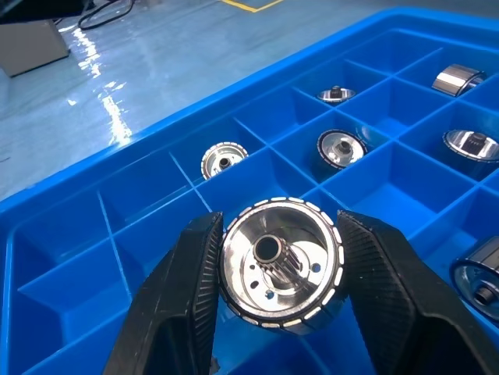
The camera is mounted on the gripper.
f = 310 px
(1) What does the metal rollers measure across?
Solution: 3.5 cm
